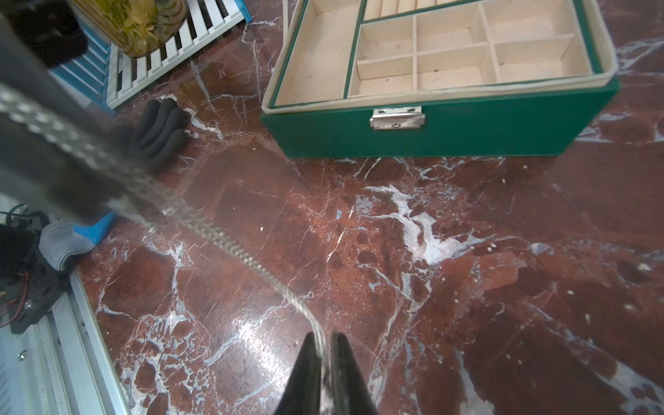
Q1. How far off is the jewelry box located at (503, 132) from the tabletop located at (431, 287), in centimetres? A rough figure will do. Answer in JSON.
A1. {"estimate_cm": 11}

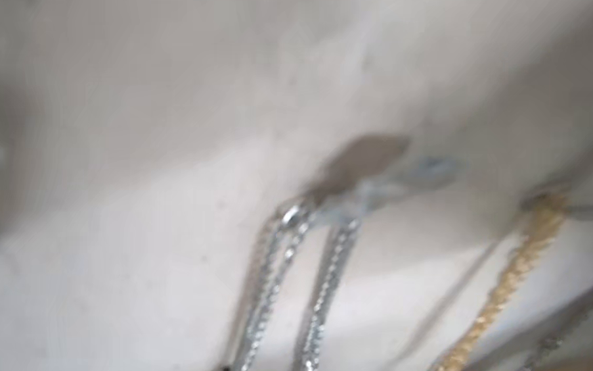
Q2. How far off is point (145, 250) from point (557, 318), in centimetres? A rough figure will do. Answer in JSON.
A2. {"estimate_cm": 10}

